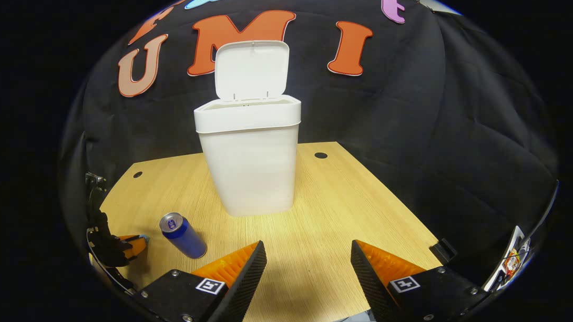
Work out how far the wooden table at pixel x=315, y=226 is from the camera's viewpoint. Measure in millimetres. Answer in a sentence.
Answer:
It's 347 millimeters away.
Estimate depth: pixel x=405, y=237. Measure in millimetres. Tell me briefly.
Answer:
Maybe 284 millimeters.
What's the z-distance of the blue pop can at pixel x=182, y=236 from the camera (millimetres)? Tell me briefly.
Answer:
Approximately 211 millimeters.
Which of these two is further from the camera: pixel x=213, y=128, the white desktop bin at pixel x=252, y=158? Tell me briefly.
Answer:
Probably the white desktop bin at pixel x=252, y=158.
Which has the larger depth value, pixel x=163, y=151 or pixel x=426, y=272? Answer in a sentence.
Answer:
Pixel x=163, y=151 is the farther one.
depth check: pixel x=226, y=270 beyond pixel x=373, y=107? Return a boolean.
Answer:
false
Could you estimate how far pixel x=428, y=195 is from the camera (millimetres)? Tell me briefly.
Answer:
571 millimeters or so.
